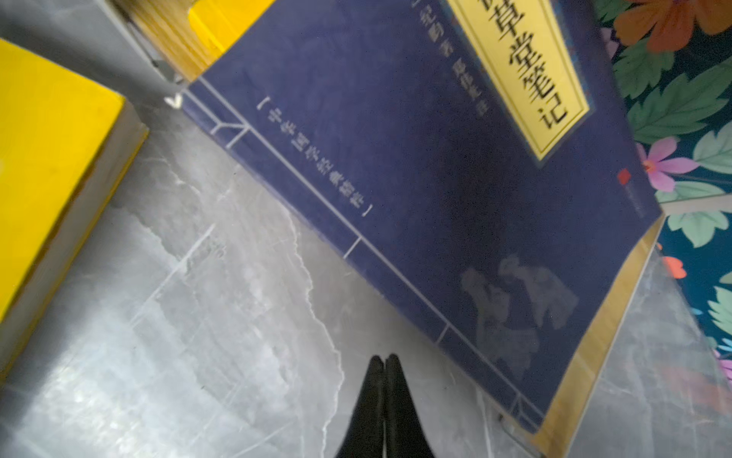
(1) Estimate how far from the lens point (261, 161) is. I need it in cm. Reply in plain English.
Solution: The distance from the camera to point (261, 161) is 8.0 cm.
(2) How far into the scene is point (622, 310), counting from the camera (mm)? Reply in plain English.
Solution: Seen from the camera, point (622, 310) lies at a depth of 180 mm.
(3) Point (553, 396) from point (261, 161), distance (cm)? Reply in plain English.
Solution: In the real scene, point (553, 396) and point (261, 161) are separated by 16.0 cm, point to point.
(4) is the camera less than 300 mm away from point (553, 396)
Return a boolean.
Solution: true
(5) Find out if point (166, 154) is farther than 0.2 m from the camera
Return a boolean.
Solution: false
